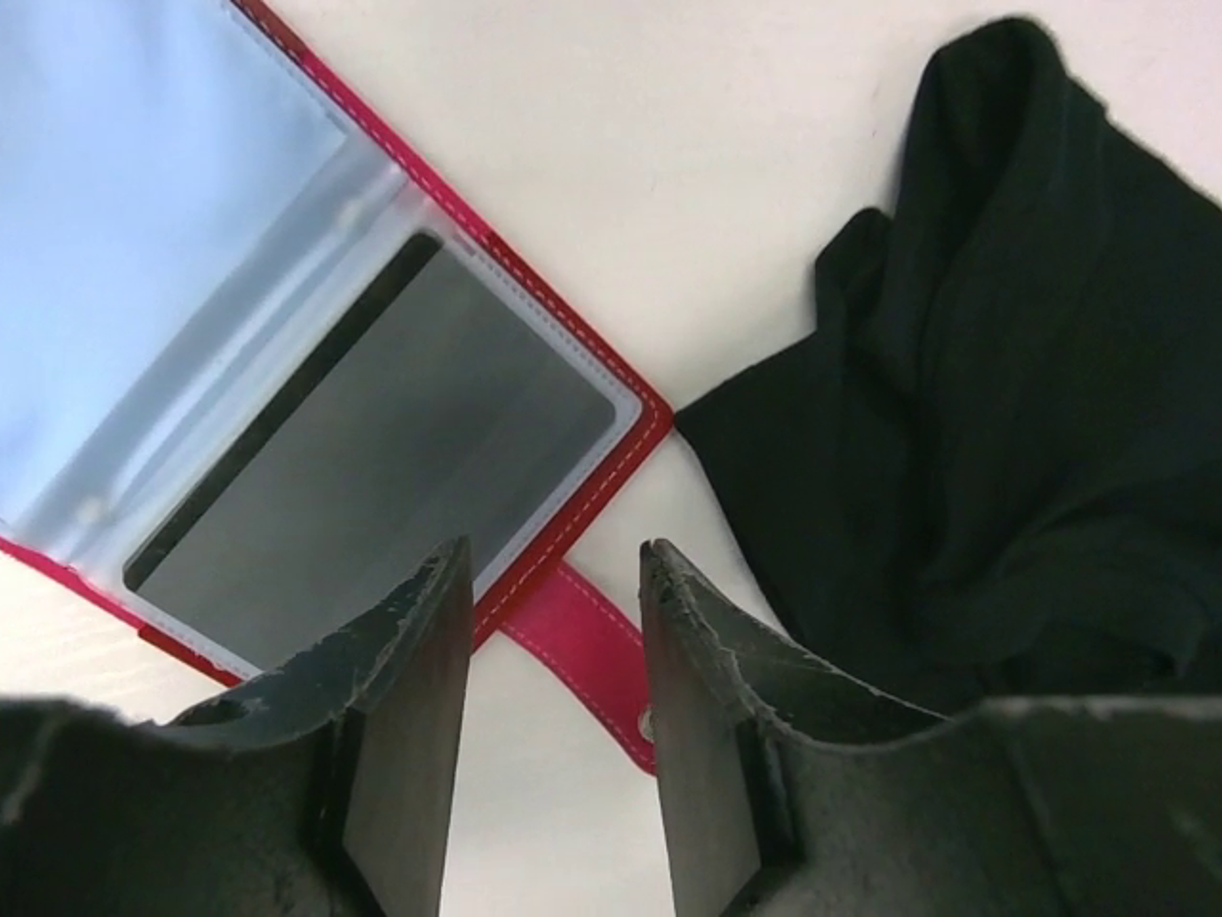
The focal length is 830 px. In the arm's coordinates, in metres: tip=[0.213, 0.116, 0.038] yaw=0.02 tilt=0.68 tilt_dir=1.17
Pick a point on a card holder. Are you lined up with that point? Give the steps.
Card holder: pixel (147, 314)
Spot straight below the gripper: (516, 509)
Error right in the picture: about -0.065 m
Error up in the picture: about 0.043 m
Picture right, in the arm's axes = (cos(yaw), sin(yaw)) = (cos(0.02), sin(0.02)) = (1.000, 0.020)
Picture up, in the arm's axes = (-sin(yaw), cos(yaw)) = (-0.020, 1.000)
Move = error right * picture right + error up * picture up = -0.065 * (1.000, 0.020) + 0.043 * (-0.020, 1.000) = (-0.066, 0.042) m
Target = tip + move = (0.213, 0.116) + (-0.066, 0.042) = (0.147, 0.158) m
Length of the move = sqrt((-0.066)^2 + 0.042^2) = 0.078 m
Lined up (within 0.02 m)? 0.078 >= 0.02, so no
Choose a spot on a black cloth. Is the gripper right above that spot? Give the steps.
Black cloth: pixel (1035, 469)
Spot straight below the gripper: (516, 509)
Error right in the picture: about 0.114 m
Error up in the picture: about 0.005 m
Picture right, in the arm's axes = (cos(yaw), sin(yaw)) = (cos(0.02), sin(0.02)) = (1.000, 0.020)
Picture up, in the arm's axes = (-sin(yaw), cos(yaw)) = (-0.020, 1.000)
Move = error right * picture right + error up * picture up = 0.114 * (1.000, 0.020) + 0.005 * (-0.020, 1.000) = (0.114, 0.007) m
Target = tip + move = (0.213, 0.116) + (0.114, 0.007) = (0.327, 0.123) m
Length of the move = sqrt(0.114^2 + 0.007^2) = 0.114 m
Lined up (within 0.02 m)? 0.114 >= 0.02, so no
